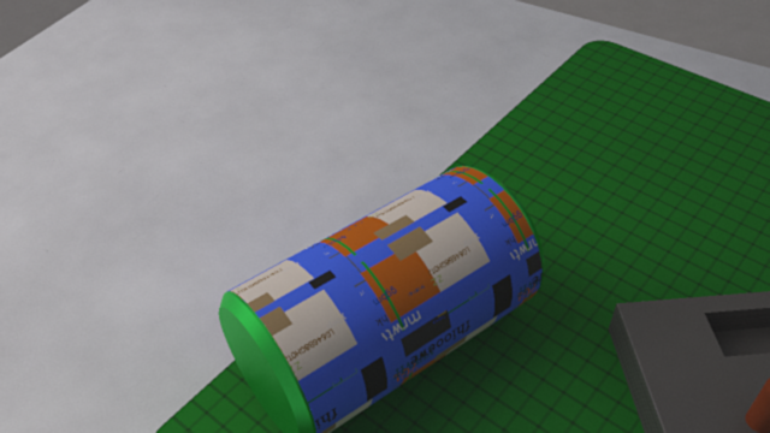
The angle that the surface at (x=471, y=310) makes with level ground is 74 degrees.
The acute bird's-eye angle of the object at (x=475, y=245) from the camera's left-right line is 37 degrees.
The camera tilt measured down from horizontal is 46 degrees.
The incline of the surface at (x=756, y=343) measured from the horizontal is 0 degrees.
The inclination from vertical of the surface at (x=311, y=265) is 74 degrees.
